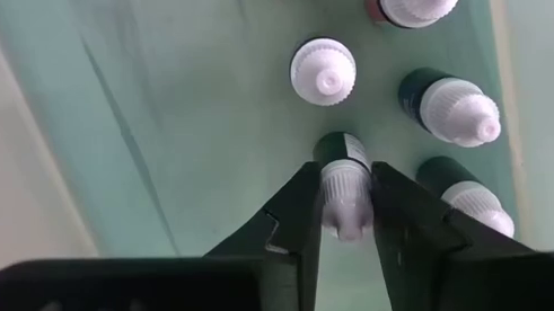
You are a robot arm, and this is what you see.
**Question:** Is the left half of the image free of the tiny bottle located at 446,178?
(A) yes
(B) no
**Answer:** (A)

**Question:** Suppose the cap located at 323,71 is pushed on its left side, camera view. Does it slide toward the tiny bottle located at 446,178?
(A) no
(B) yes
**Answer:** (B)

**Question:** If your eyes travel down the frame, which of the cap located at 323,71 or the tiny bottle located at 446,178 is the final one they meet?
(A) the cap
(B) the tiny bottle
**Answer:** (B)

